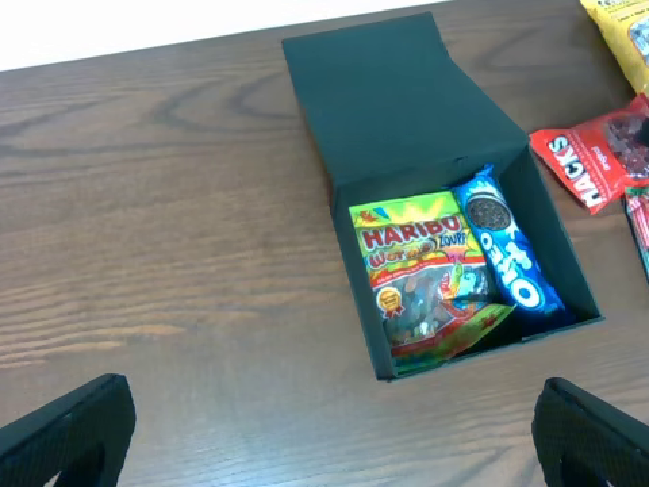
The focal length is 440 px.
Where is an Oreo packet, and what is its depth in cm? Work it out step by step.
Position in the image: (526, 290)
Endpoints: (470, 181), (543, 319)
Span in pixels = √((543 - 470)² + (319 - 181)²) = 156 px
True span ≈ 15.4 cm
Depth = focal length × true span / span in pixels = 440 × 15.4 / 156 = 43.4 cm
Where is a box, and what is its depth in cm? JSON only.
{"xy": [410, 129], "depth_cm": 45.2}
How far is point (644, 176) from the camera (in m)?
0.484
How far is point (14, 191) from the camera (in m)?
0.478
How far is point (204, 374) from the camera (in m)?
0.432
